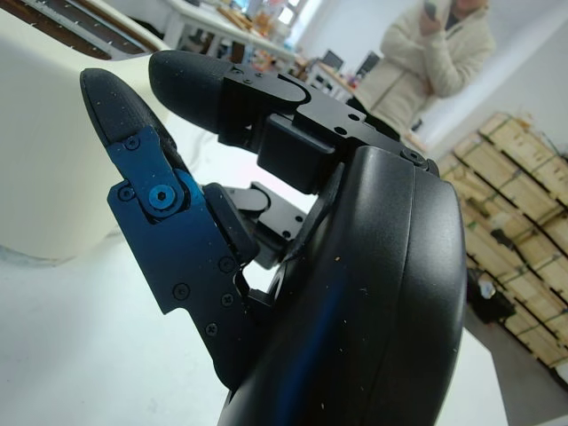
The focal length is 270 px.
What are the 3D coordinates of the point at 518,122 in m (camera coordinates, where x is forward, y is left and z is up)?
(1.802, -1.684, 0.594)

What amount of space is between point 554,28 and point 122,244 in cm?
282.8

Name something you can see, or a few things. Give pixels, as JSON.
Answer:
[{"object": "person", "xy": [425, 63]}]

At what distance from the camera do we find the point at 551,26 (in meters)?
1.76

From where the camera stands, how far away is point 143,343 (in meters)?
0.20

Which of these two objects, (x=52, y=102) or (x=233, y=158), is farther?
(x=233, y=158)

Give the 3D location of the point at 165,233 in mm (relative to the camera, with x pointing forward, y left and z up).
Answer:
(70, 29, -7)

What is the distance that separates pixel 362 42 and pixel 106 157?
325.4 centimetres

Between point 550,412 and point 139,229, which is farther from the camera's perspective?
point 550,412

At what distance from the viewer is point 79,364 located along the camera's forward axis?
0.569 feet

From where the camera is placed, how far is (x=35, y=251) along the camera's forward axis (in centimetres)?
18.4

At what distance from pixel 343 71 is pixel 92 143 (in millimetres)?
3165

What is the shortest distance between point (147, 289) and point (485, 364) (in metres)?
0.62

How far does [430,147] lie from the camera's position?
7.589 ft

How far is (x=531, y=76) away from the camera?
1841 millimetres

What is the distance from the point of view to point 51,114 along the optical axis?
129 millimetres

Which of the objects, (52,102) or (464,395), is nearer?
(52,102)

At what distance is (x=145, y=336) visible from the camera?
208 millimetres
